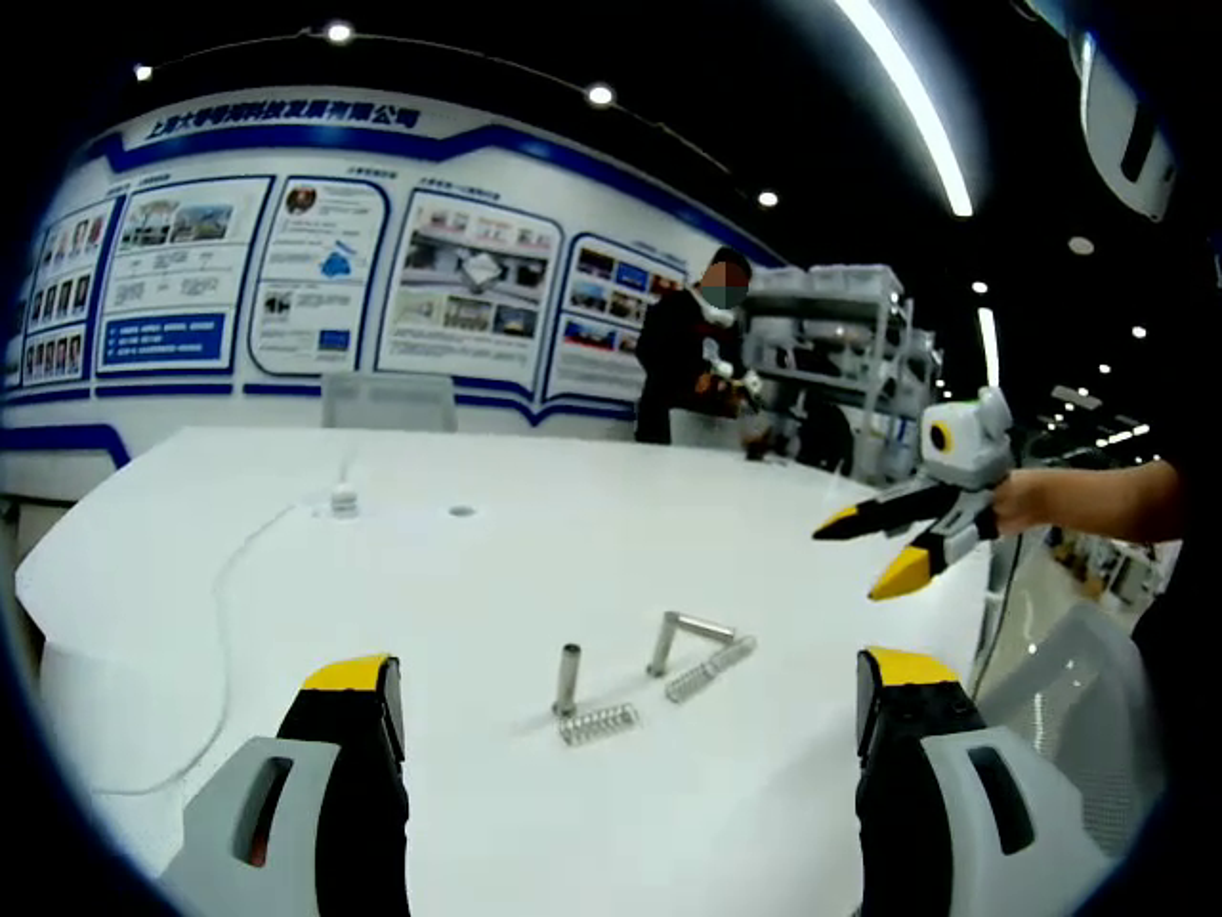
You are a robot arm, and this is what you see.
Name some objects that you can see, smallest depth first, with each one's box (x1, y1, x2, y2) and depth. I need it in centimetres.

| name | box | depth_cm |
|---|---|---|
| silver metal pin | [552, 644, 580, 718] | 23.0 |
| metal spring | [558, 705, 640, 747] | 23.2 |
| metal spring | [664, 661, 718, 703] | 28.0 |
| silver metal pin | [647, 611, 680, 678] | 28.9 |
| metal spring | [706, 636, 756, 674] | 34.0 |
| silver metal pin | [678, 613, 735, 644] | 35.4 |
| grey mesh chair | [323, 373, 456, 432] | 89.6 |
| grey mesh chair | [668, 409, 743, 451] | 159.2 |
| wall display panel | [378, 191, 561, 392] | 196.0 |
| metal storage rack | [743, 290, 941, 480] | 198.9 |
| wall display panel | [546, 235, 685, 401] | 244.5 |

